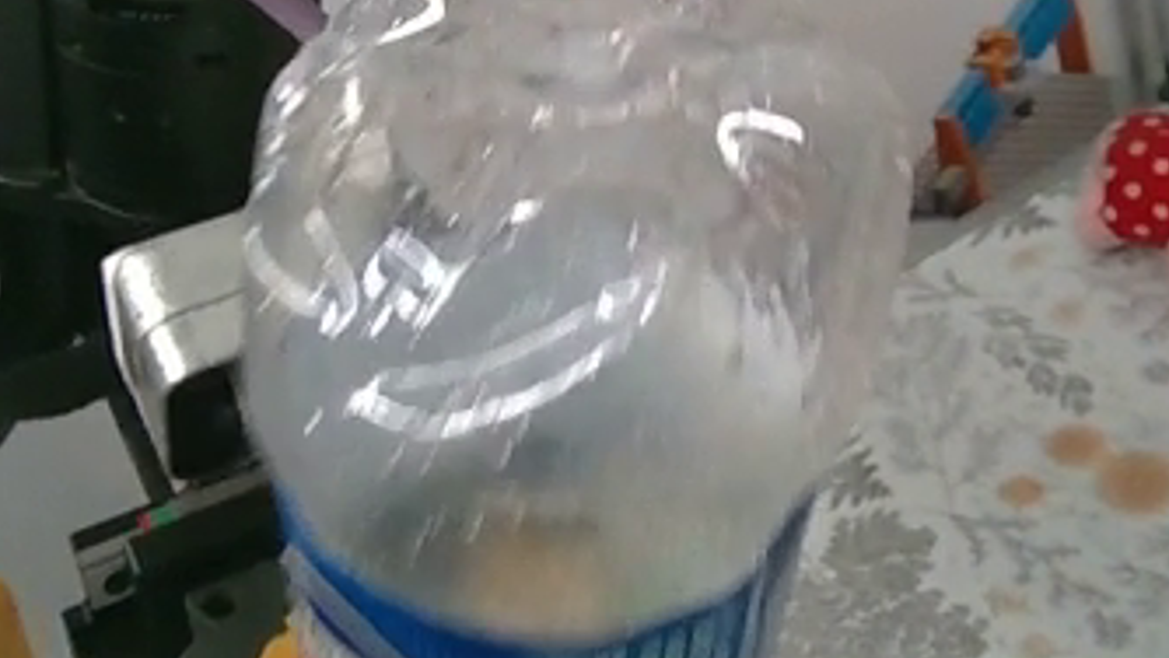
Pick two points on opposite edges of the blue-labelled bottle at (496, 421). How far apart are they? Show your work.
Physical size: about 5.1 cm
Edge pixels: (246, 346), (803, 513)
Size in the image = sqrt((803 - 246)^2 + (513 - 346)^2) = 581 px
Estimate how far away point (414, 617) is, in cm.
12.3
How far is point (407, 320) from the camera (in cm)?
11.1
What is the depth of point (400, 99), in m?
0.116
